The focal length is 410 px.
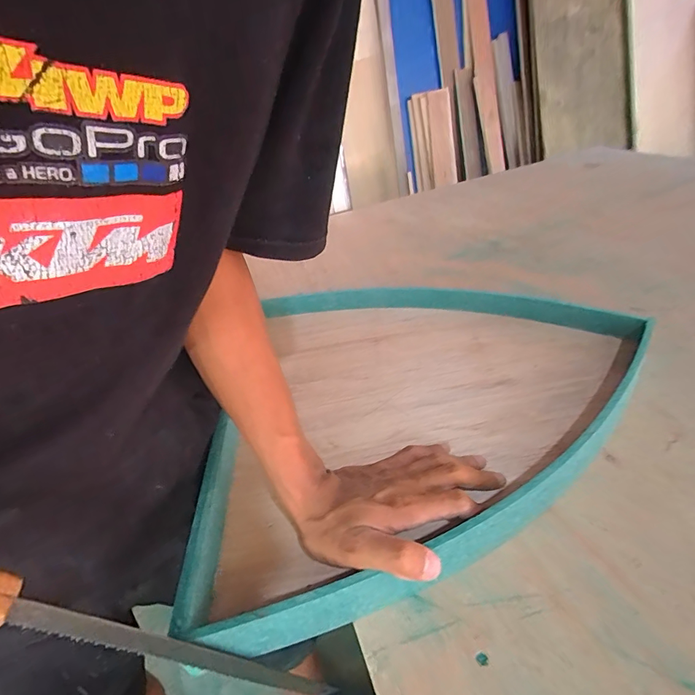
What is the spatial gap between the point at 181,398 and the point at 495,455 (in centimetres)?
29.2

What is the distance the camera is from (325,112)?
0.832ft

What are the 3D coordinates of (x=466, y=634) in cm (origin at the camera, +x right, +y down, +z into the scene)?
(8.4, 20.3, 28.7)

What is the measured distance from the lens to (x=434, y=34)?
1.83 metres

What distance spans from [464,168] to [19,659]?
7.292 feet

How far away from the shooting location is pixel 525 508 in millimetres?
316

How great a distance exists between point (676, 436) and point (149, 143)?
47.0cm

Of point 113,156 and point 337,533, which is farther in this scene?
point 337,533

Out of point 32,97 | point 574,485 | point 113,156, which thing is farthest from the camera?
point 574,485

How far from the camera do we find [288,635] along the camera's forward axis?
0.29 metres

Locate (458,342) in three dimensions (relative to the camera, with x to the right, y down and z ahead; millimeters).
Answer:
(145, -7, 528)

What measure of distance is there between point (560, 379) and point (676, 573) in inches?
7.96

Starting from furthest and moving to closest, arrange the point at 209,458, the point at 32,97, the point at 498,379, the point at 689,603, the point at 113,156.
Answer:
1. the point at 498,379
2. the point at 209,458
3. the point at 689,603
4. the point at 113,156
5. the point at 32,97

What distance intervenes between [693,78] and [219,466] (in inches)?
105.55

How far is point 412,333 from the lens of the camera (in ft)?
1.89

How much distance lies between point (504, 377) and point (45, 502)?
0.44 m

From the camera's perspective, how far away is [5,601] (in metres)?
0.20

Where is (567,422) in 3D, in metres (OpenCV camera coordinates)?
(0.212, 0.072, 0.392)

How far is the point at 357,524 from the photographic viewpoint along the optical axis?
0.983 feet

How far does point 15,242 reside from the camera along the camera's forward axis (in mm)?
160

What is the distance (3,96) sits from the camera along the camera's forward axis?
0.13 meters

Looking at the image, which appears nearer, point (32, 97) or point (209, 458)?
point (32, 97)

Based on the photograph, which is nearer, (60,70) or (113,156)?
(60,70)
